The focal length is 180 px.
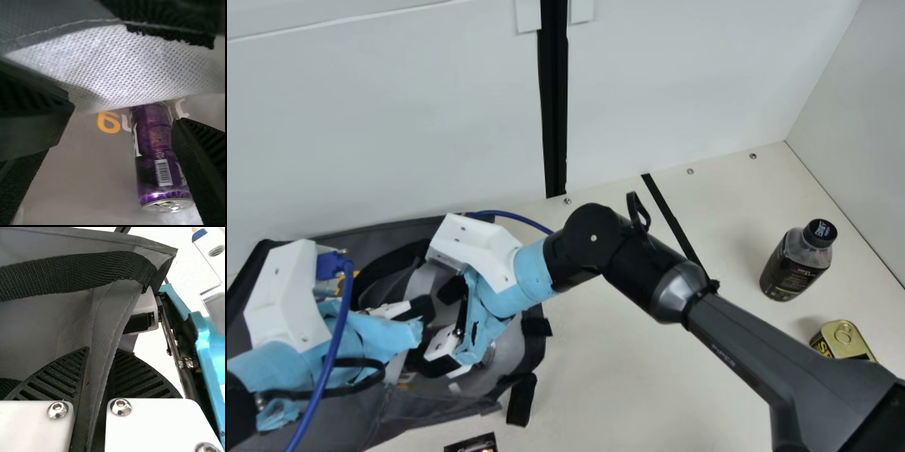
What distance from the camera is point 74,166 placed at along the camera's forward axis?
0.782 feet

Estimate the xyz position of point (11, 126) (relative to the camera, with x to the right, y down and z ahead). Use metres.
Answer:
(-0.029, 0.004, 0.054)

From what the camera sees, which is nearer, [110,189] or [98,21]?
[98,21]

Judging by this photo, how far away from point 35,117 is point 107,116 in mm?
236

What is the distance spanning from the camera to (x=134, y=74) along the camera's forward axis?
0.069m

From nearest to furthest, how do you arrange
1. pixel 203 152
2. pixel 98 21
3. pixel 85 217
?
pixel 98 21 < pixel 203 152 < pixel 85 217

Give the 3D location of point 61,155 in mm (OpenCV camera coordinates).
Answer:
(-65, 54, 240)

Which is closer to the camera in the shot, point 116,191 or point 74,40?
point 74,40

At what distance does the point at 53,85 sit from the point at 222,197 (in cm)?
7.1

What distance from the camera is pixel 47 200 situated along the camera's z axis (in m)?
0.195

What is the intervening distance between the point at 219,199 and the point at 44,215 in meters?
0.177

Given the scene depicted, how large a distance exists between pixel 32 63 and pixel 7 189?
4.9 centimetres

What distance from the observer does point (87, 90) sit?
0.074 m

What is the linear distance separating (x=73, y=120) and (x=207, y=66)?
0.234 m

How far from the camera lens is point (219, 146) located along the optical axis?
3.17 inches

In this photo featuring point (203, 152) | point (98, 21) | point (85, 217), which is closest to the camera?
point (98, 21)

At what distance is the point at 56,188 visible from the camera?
0.209 metres

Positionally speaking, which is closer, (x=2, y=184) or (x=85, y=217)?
(x=2, y=184)

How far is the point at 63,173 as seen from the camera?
22.5 centimetres

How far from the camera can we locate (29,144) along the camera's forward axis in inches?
2.48

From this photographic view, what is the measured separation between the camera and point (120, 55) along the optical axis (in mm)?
65

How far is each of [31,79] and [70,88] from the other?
1.4cm

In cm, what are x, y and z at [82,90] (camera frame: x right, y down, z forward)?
(-1.2, -0.9, 7.4)
